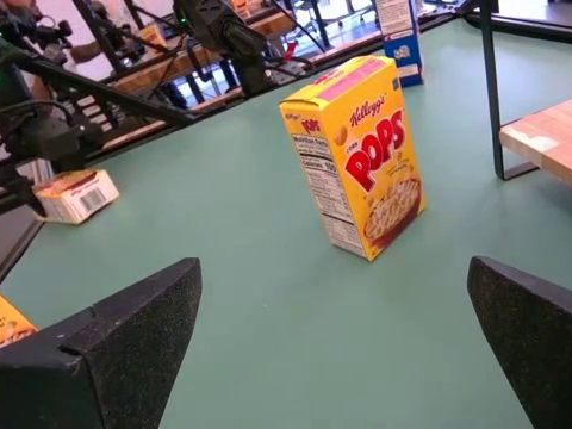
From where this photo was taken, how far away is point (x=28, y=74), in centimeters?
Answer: The camera is 63.8 cm from point (x=28, y=74).
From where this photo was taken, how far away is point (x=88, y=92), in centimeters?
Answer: The camera is 66.2 cm from point (x=88, y=92).
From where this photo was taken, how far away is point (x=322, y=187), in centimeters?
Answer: The camera is 26.5 cm from point (x=322, y=187).
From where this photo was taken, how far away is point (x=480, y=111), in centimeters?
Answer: The camera is 39.4 cm from point (x=480, y=111).
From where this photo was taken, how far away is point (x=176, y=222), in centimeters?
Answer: The camera is 44.2 cm from point (x=176, y=222).
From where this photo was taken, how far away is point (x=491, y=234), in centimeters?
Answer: The camera is 25.9 cm from point (x=491, y=234).
